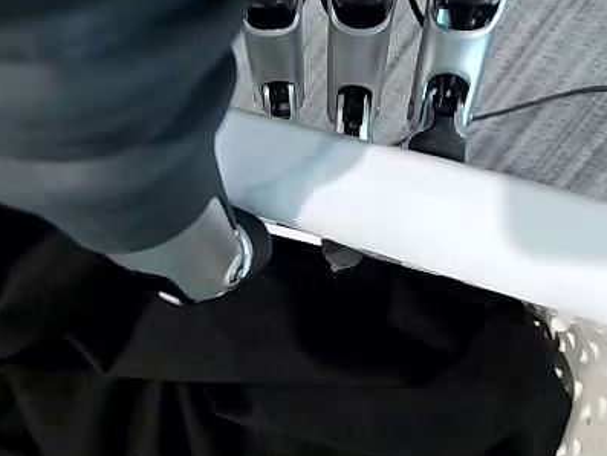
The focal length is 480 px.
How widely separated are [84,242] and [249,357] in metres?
0.085

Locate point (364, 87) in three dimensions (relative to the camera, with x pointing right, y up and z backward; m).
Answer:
(0.018, 0.042, -0.143)

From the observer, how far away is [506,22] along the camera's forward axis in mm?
606

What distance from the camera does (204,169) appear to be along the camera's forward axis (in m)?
0.067

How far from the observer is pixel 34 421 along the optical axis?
199 mm

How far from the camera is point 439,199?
3.26 inches

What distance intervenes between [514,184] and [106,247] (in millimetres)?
66

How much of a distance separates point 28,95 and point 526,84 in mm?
654

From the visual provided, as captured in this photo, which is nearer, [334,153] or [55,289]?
[334,153]

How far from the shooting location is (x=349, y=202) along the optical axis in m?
0.087

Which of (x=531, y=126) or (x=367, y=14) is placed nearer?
(x=367, y=14)

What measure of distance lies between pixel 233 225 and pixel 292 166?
0.051 feet

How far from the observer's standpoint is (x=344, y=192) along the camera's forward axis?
0.087 meters

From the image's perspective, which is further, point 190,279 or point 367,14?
point 367,14

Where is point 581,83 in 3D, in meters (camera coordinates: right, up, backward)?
(0.332, 0.173, -0.572)

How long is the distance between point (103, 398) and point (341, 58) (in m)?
0.158

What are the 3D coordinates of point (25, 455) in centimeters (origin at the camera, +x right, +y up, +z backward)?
(-11.6, -9.5, -20.6)

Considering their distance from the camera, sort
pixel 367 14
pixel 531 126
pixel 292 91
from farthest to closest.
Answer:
pixel 531 126, pixel 292 91, pixel 367 14

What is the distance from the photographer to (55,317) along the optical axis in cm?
16.7

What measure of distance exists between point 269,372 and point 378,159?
3.23 inches

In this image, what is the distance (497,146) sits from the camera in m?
0.619

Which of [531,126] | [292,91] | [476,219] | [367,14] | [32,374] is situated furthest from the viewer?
[531,126]

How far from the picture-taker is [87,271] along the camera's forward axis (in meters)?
0.161
